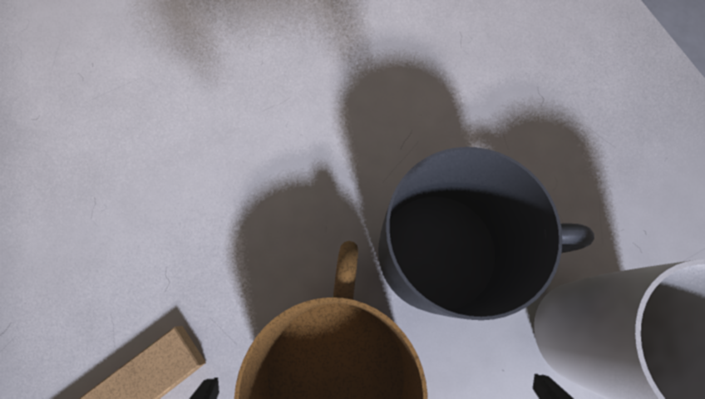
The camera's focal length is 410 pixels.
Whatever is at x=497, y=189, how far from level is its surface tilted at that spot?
89°

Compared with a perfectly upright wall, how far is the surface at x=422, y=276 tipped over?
90°

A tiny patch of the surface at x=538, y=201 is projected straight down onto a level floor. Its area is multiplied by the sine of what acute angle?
0°

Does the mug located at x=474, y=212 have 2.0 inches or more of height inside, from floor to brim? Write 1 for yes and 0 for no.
1

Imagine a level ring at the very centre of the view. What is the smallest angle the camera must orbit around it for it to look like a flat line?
75°

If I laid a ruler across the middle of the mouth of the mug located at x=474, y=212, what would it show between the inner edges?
2.9 inches

